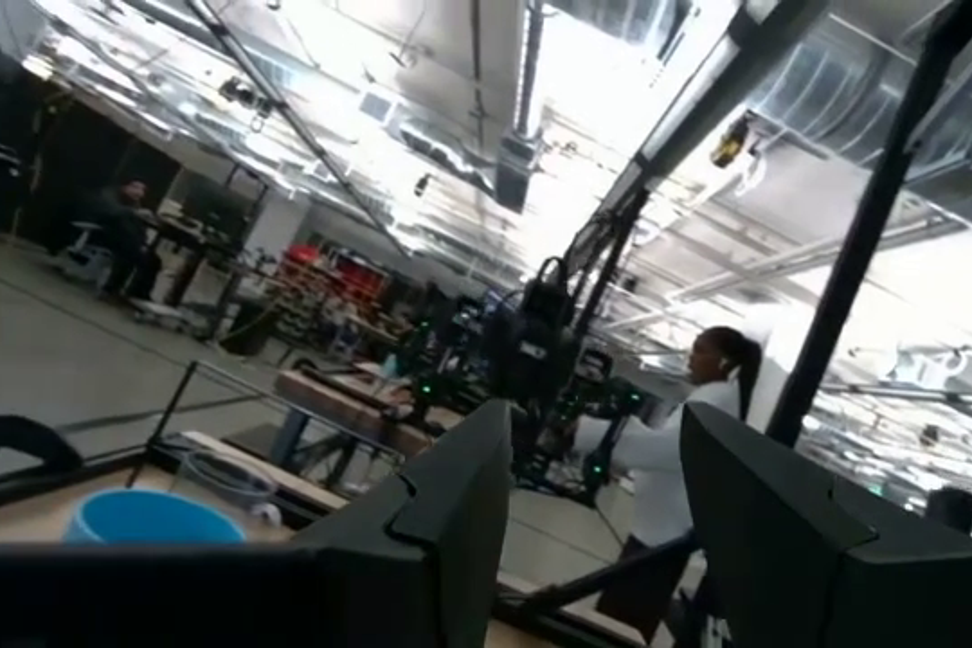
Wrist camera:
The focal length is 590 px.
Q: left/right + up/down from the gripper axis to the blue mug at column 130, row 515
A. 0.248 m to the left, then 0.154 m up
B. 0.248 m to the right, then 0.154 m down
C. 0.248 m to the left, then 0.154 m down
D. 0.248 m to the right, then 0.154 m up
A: C
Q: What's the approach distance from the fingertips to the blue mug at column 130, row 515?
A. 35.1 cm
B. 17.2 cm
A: B
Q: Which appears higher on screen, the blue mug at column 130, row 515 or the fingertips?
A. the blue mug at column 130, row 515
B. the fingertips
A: B
